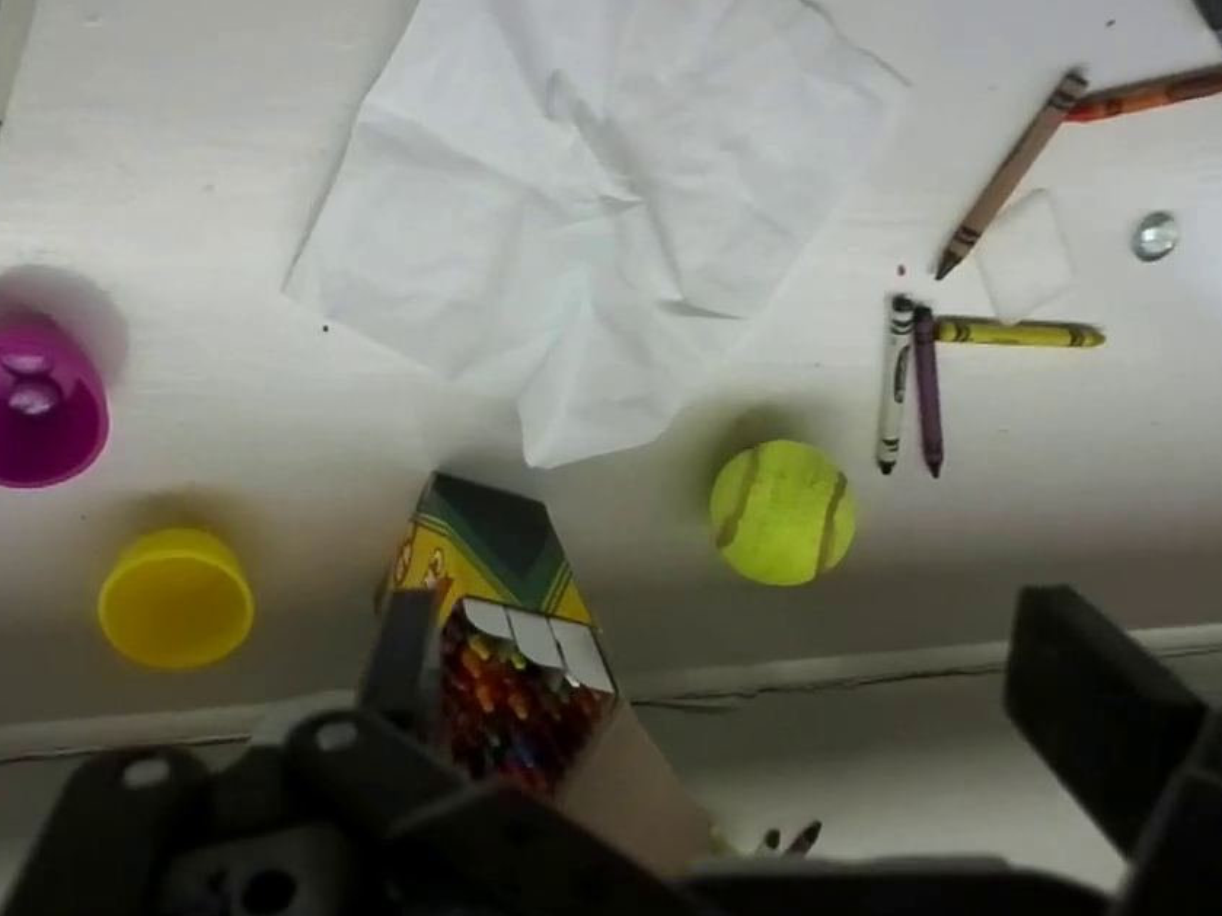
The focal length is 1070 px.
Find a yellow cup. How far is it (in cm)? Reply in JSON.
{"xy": [175, 599], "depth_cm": 42.6}
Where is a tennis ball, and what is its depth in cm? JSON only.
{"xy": [784, 511], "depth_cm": 43.3}
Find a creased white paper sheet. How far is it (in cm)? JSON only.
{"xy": [594, 214], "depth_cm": 39.3}
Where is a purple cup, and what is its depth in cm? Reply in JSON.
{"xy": [16, 401], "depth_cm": 38.8}
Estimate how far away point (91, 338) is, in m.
0.39
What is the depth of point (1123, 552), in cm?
56.4
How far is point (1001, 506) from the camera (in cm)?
52.9
